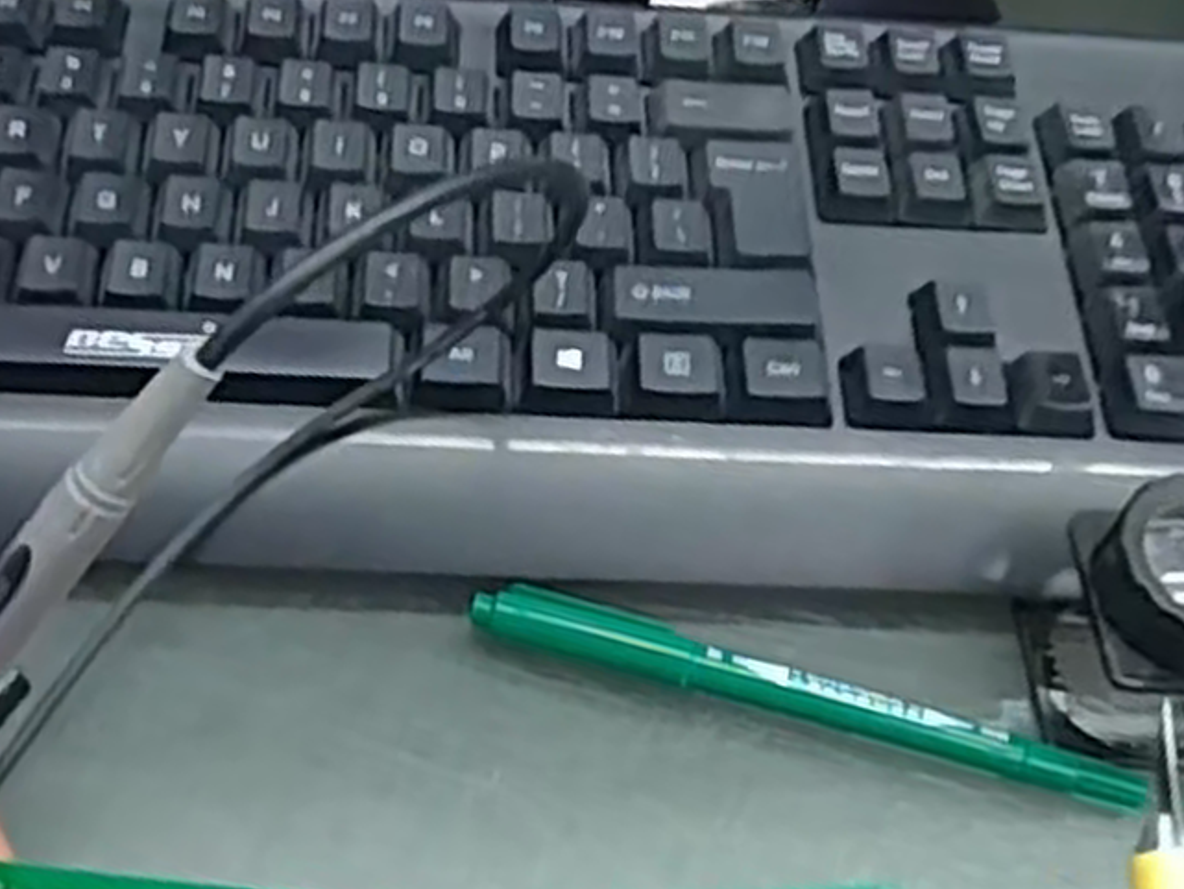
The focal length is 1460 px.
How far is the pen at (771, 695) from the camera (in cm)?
30.7
